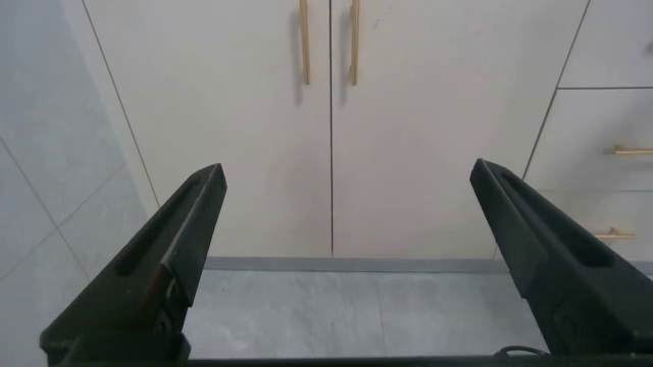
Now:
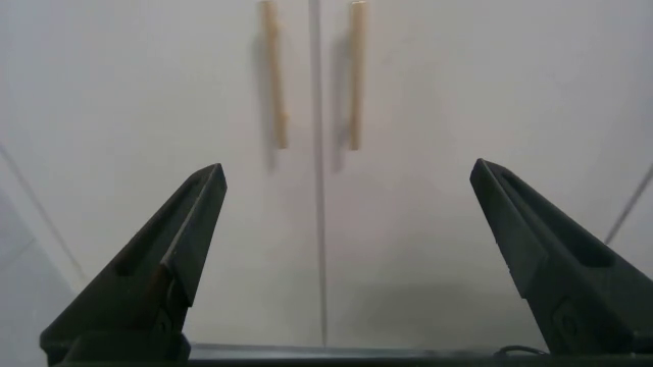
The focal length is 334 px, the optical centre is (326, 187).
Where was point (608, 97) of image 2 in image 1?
[510, 49]
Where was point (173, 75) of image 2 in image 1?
[241, 36]
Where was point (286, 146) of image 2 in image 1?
[309, 82]
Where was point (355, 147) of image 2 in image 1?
[355, 84]
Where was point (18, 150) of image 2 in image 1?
[130, 90]
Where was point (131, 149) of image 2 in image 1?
[206, 88]
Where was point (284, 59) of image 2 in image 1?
[310, 25]
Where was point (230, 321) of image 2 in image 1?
[259, 234]
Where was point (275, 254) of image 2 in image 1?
[298, 170]
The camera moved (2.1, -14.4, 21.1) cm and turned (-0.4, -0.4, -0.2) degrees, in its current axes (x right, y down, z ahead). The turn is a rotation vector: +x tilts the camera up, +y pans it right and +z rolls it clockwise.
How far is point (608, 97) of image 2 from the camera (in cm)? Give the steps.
Match in image 1: (510, 49)
Lens distortion: small
Corrected for the turn = (510, 49) rotated by (0.4, 0.4, 0.2) degrees = (514, 46)
Shift in x = 514 - 608 = -94 px
Pixels from centre = 514 - 326 = 188 px
Depth = (focal length * move right - pixels from centre * move ahead) / shift = (334 * 2.1 - 188 * 21.1) / (-94) = (701.4 - 3966.8) / (-94) = -3265.4 / (-94) = 34.7 cm
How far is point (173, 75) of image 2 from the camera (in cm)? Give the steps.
Match in image 1: (241, 36)
Lens distortion: small
Corrected for the turn = (241, 36) rotated by (0.4, 0.4, 0.2) degrees = (244, 33)
Shift in x = 244 - 173 = 71 px
Pixels from centre = 244 - 326 = -82 px
Depth = (focal length * move right - pixels from centre * move ahead) / shift = (334 * 2.1 - (-82) * 21.1) / 71 = (701.4 - (-1730.2)) / 71 = 2431.6 / 71 = 34.2 cm
